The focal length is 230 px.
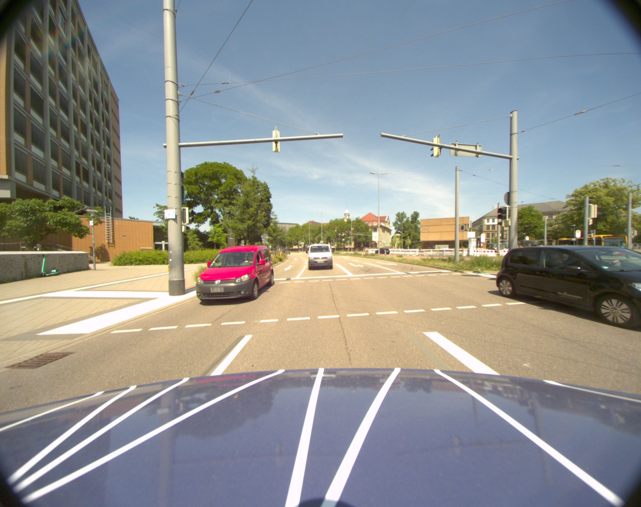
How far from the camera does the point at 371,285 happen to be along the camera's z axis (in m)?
9.92

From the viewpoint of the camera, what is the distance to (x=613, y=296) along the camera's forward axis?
14.0ft

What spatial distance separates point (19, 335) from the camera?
4700 millimetres

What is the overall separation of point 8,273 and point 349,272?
16.6 m

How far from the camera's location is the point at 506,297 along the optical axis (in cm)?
695

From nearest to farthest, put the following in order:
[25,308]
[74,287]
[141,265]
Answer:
[25,308]
[74,287]
[141,265]

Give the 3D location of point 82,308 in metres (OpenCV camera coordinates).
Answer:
(-7.14, 1.55, 6.72)

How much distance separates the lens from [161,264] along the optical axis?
22412 millimetres

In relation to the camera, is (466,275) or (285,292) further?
(466,275)

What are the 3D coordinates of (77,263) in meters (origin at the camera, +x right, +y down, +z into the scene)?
(-15.94, 0.51, 14.69)

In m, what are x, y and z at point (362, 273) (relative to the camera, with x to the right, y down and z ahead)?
(2.64, 1.11, 14.45)

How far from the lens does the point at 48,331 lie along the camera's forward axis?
16.1 feet

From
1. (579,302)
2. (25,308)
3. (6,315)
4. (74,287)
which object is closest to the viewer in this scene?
(579,302)

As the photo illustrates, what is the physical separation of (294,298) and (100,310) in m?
5.67

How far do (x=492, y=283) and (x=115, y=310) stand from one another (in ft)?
37.2

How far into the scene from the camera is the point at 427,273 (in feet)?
44.0

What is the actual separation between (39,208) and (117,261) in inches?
294

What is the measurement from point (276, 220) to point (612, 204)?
89837 millimetres

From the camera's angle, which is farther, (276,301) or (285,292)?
(285,292)

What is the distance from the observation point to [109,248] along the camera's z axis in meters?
25.8

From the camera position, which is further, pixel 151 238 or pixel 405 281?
pixel 151 238

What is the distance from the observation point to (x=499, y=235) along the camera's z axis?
2941 cm

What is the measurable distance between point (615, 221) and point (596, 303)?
95777 millimetres
